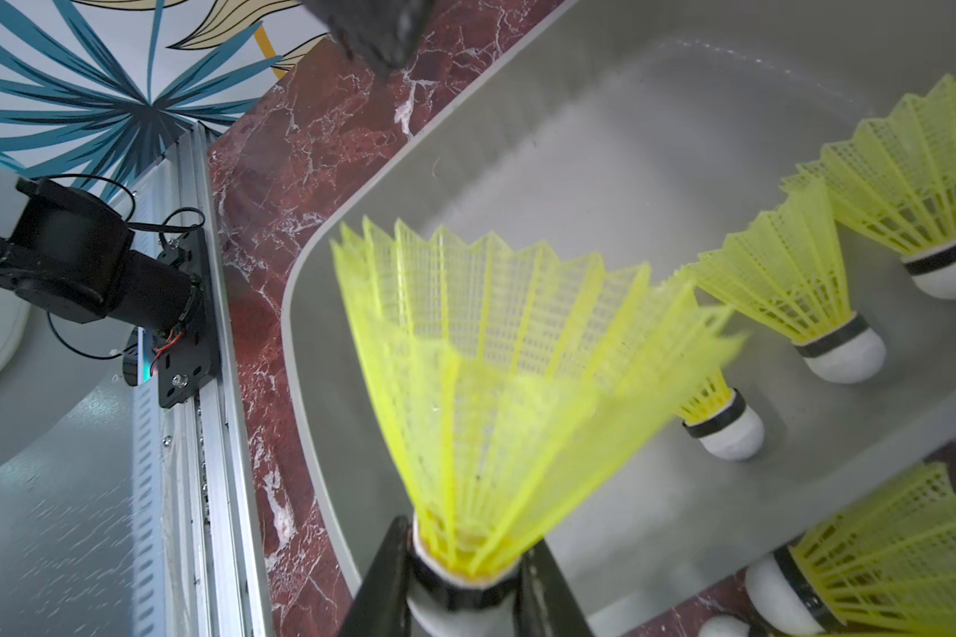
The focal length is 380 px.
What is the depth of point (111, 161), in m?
0.563
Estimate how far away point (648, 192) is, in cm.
24.0
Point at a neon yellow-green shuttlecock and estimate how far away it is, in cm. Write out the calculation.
Position in the image: (773, 272)
Opposite edges: (750, 224), (858, 380)
Span in the image = √((858 − 750)² + (380 − 224)²) = 190 px
Physical span ≈ 7.6 cm
Depth = focal length × physical span / span in the image = 380 × 7.6 / 190 = 15.2 cm
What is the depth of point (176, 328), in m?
0.384
